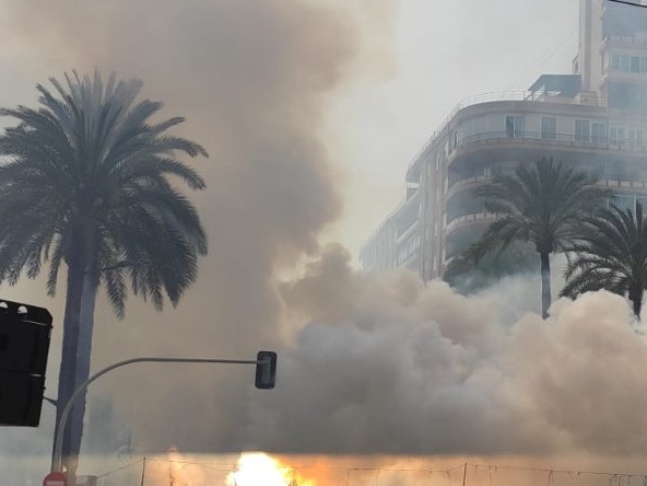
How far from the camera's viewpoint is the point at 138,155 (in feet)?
110

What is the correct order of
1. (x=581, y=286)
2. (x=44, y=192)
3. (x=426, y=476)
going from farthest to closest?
1. (x=581, y=286)
2. (x=426, y=476)
3. (x=44, y=192)

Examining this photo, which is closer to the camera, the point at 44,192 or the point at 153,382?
the point at 44,192

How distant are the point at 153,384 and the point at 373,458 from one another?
28.9 ft

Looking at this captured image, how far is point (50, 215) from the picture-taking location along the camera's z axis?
32.5m

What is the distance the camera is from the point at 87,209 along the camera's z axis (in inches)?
1294

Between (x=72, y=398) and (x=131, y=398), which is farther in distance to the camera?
(x=131, y=398)

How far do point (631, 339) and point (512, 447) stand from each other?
621 centimetres

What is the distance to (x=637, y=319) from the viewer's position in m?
43.5

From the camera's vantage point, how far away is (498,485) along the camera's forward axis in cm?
3853

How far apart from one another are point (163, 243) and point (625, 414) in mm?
18669

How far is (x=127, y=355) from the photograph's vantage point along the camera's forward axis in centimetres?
4230

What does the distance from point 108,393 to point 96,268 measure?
12868mm

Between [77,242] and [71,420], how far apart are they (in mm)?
6012

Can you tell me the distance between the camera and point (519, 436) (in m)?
39.4

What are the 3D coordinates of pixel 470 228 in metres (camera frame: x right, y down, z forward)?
(9.96, -0.99, 74.80)

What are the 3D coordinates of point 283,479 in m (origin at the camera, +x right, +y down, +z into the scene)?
(-1.33, 8.00, 37.65)

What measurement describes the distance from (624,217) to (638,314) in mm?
3987

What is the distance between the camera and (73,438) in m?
35.0

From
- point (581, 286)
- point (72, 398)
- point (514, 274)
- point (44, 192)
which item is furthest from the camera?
point (514, 274)

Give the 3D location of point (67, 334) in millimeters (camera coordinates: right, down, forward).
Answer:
(-7597, 2726, 33721)

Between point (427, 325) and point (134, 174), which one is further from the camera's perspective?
point (427, 325)

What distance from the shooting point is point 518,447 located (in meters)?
39.4
